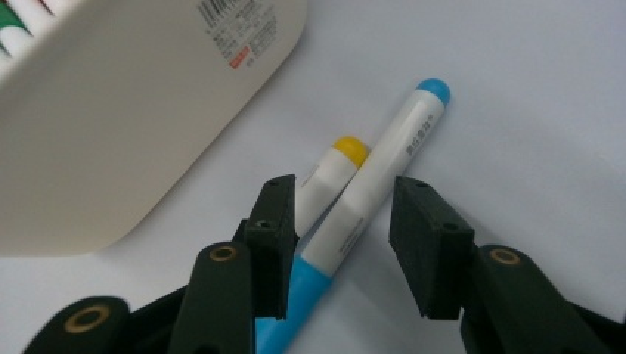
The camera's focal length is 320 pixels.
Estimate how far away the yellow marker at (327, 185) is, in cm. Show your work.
True size ~ 1.3 cm
Edge pixels: (312, 173), (337, 194)
Size in pixels = sqrt((337 - 312)**2 + (194 - 173)**2) = 33 px
Distance = focal length * true size / size in pixels = 320 * 1.3 / 33 = 12.6 cm
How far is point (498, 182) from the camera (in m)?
0.126
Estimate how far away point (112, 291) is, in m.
0.143
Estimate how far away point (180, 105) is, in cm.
11.5
